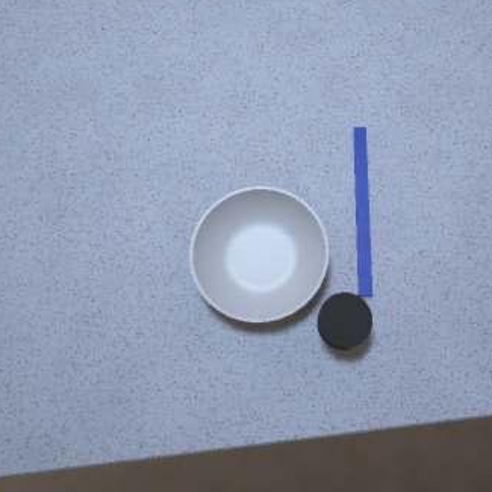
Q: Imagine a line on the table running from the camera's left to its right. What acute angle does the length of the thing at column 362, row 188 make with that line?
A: approx. 87°
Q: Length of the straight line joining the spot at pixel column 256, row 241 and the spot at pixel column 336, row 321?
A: approx. 0.111 m
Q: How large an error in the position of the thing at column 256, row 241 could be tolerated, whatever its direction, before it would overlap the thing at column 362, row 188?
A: approx. 0.036 m
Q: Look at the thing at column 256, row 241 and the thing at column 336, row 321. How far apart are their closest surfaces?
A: approx. 0.011 m
